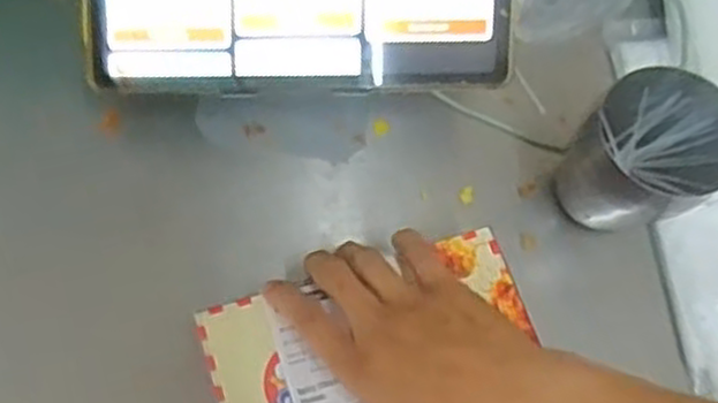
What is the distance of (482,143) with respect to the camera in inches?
22.83

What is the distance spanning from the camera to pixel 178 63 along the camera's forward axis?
497 millimetres

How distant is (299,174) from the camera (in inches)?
22.18

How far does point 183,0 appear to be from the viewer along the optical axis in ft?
1.606

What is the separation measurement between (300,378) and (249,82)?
178mm

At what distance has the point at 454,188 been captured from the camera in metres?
0.569

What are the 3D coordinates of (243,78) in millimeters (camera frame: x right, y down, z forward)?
(-71, -75, 507)

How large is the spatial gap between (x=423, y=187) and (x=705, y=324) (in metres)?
0.180

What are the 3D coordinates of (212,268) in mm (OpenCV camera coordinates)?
(-100, 46, 568)

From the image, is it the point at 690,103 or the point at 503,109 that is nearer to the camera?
the point at 690,103

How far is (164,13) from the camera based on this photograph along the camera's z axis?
1.607ft

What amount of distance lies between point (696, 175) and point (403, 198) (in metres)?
0.166

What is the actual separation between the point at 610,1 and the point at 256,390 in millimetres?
361

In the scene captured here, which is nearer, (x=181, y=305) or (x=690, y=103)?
(x=690, y=103)

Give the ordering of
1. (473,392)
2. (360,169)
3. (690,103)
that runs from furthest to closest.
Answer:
(360,169)
(690,103)
(473,392)

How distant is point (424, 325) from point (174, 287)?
21.8 cm

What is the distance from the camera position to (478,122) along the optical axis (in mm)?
583

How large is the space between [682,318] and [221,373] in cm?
28.2

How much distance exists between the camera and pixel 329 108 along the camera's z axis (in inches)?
22.32

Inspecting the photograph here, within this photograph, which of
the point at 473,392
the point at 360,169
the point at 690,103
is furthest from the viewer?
the point at 360,169

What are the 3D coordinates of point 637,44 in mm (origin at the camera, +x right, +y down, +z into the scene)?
(184, -108, 603)

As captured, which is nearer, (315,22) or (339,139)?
(315,22)

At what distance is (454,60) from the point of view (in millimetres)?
518
